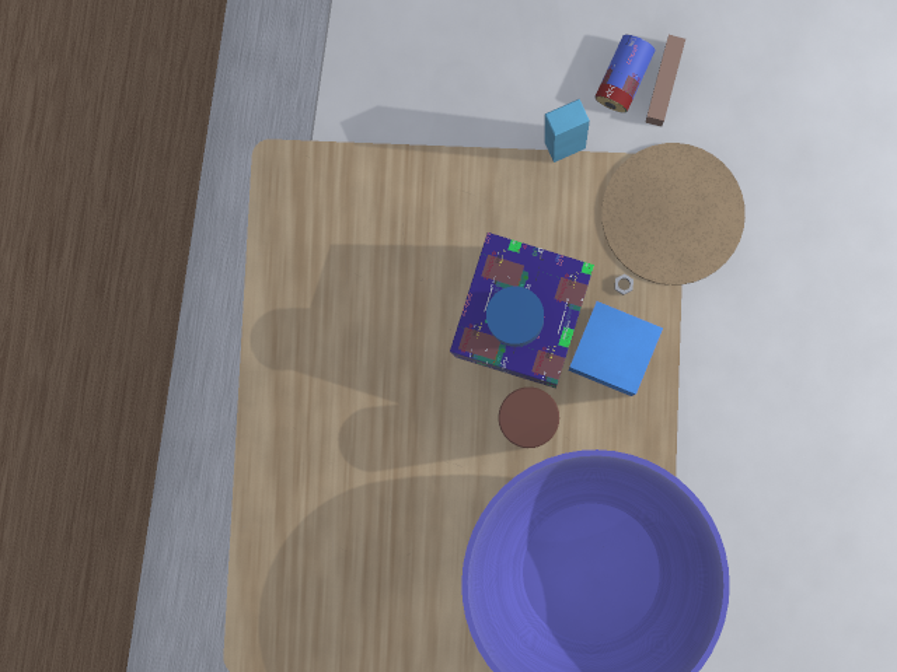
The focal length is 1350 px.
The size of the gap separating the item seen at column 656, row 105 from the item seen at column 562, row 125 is 4.8 centimetres.
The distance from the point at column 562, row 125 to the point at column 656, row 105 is 10.3 centimetres.
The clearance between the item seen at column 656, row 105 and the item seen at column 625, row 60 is 0.6 centimetres.
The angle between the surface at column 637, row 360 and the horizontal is 0 deg.
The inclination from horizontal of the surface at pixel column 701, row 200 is 0 deg.
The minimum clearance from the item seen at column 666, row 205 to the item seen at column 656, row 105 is 1.3 centimetres.
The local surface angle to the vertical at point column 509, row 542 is 34 deg.
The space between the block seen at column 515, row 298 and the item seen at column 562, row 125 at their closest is 7.2 centimetres.
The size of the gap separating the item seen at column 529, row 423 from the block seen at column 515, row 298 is 0.6 centimetres.
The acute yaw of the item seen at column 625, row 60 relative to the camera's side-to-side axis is 65 deg.
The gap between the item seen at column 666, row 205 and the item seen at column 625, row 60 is 2.9 centimetres.
